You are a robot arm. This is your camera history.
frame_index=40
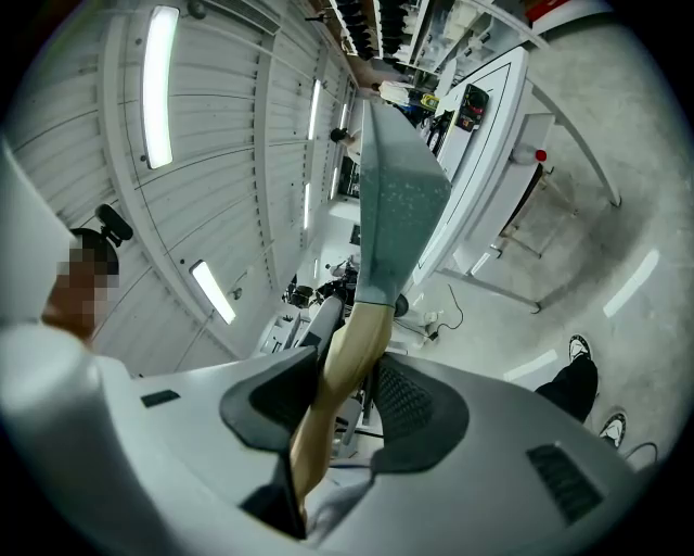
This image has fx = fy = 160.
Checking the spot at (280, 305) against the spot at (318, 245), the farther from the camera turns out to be the spot at (318, 245).
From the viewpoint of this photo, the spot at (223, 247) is 209 cm away.
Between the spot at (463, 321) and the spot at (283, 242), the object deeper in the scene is the spot at (283, 242).
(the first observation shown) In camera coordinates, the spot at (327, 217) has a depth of 474 cm.
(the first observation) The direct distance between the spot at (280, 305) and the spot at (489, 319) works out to 412 cm.
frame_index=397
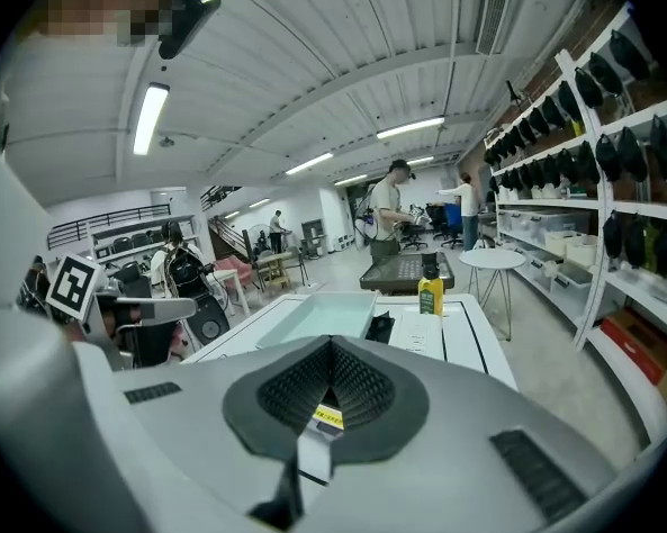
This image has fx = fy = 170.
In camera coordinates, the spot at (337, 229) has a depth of 573 cm.
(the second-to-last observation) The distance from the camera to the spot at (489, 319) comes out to 94 cm.
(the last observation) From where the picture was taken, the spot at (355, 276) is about 330 cm away.
